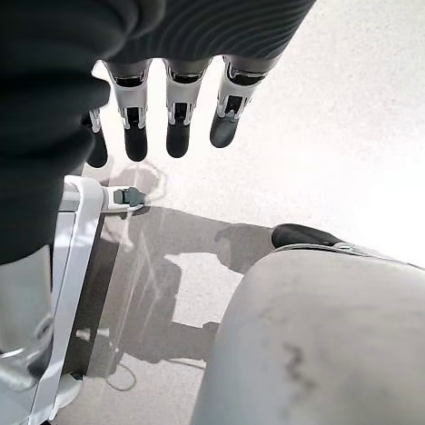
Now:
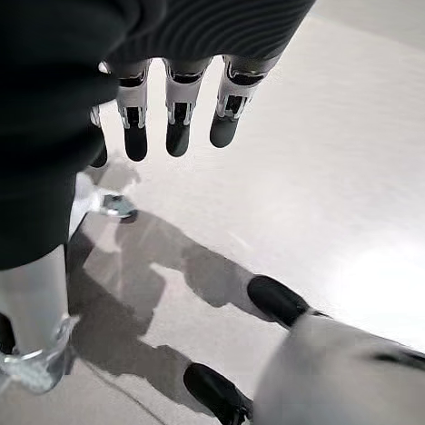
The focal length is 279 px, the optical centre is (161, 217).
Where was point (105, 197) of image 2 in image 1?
[114, 193]
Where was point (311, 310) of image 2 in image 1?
[339, 245]
